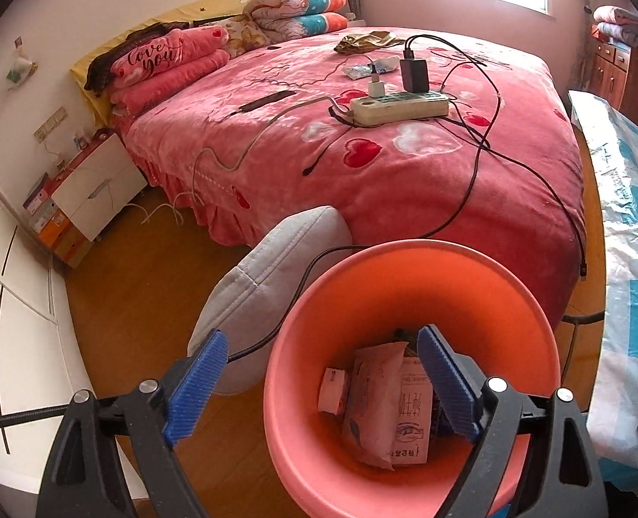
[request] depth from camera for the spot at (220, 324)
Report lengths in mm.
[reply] Depth: 242 millimeters.
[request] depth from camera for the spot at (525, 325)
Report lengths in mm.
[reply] Depth: 159 millimeters.
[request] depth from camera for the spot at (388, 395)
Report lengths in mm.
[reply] Depth: 241 millimeters.
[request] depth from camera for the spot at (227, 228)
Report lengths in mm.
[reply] Depth: 677 millimeters.
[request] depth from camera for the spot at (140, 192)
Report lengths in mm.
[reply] Depth: 1313 millimeters.
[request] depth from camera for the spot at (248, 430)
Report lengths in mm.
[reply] Depth: 567 millimeters.
